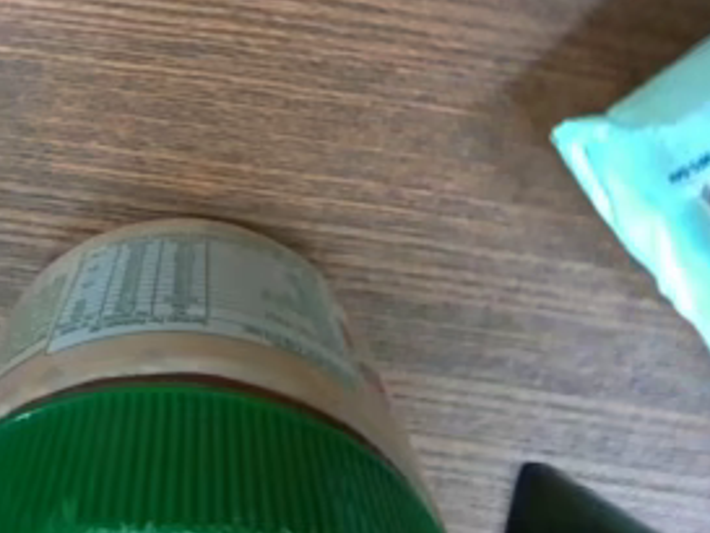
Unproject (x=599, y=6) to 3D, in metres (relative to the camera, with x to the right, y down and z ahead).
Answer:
(0.038, -0.042, 0.142)

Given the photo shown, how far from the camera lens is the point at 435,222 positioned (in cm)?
15.1

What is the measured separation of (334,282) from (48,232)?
0.167 ft

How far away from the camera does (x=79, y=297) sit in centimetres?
10.6

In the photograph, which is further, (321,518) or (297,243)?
(297,243)

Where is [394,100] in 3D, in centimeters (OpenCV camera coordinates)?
(0.6, -2.8, 14.2)

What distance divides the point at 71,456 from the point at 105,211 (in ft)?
0.246

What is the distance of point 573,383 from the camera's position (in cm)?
16.6

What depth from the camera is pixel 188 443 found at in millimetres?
75

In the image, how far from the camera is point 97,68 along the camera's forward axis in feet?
0.432

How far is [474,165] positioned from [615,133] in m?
0.023

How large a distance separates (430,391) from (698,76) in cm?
6.9

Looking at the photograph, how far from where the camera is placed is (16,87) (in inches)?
5.13

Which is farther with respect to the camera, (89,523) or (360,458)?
(360,458)

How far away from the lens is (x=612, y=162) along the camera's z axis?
0.443 feet

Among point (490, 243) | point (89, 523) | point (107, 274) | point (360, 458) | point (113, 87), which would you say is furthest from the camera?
point (490, 243)

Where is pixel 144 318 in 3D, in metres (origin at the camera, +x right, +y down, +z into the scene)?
(-0.024, 0.006, 0.096)

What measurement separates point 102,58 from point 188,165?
0.075 feet

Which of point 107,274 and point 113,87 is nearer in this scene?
point 107,274

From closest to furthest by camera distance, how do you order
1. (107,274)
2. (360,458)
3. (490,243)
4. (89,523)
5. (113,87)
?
(89,523)
(360,458)
(107,274)
(113,87)
(490,243)

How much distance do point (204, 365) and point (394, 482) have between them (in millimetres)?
22

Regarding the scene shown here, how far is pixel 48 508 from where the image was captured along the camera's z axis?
2.64 inches

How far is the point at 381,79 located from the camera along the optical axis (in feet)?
0.461
